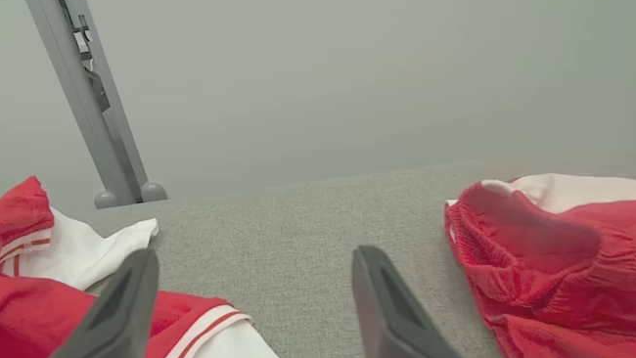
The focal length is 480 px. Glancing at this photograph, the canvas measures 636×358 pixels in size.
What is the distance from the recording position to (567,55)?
677 mm

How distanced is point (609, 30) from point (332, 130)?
37.0 centimetres

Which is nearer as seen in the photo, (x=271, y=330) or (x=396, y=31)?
(x=271, y=330)

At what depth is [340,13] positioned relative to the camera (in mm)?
629

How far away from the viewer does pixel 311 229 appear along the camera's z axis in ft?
1.202

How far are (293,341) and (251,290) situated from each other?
0.053 metres

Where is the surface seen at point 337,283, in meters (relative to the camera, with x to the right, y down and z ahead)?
(0.011, 0.064, 0.303)

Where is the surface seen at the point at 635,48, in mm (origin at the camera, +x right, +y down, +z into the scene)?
(406, -168, 678)

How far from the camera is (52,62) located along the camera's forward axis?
61.8 centimetres

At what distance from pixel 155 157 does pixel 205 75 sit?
15.8 centimetres

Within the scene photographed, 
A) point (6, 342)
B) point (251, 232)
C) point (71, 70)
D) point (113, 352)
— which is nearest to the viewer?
point (113, 352)

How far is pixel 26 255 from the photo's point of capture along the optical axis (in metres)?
0.295

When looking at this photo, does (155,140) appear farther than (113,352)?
Yes

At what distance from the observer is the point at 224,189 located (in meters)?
0.750

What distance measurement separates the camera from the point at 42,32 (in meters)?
0.598

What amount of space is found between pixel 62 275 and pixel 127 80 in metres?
0.410

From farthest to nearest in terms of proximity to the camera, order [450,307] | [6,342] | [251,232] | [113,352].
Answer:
[251,232], [450,307], [6,342], [113,352]

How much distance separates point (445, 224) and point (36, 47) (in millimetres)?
573

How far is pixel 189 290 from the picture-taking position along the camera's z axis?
308 millimetres

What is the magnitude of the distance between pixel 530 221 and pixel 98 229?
335 millimetres

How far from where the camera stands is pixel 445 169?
448 millimetres

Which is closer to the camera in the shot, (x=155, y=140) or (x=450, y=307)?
(x=450, y=307)

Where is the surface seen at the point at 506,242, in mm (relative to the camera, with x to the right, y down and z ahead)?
(98, 34, 272)
